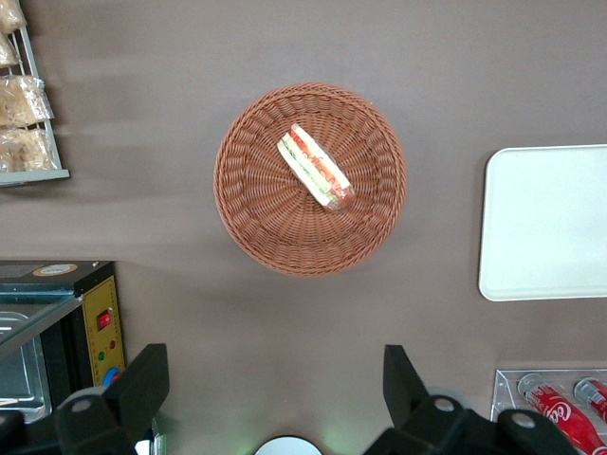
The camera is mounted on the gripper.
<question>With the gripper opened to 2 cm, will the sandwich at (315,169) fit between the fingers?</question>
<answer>no</answer>
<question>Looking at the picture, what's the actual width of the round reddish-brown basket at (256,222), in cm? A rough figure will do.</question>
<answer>I'd say 29 cm.</answer>
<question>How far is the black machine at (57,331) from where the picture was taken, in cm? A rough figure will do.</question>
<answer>I'd say 52 cm.</answer>
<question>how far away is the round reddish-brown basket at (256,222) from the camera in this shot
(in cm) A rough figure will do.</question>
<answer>About 61 cm.</answer>
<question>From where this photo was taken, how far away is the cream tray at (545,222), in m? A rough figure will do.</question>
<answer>Its depth is about 0.62 m.</answer>
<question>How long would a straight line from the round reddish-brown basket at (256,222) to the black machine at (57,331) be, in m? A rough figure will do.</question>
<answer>I get 0.33 m.</answer>
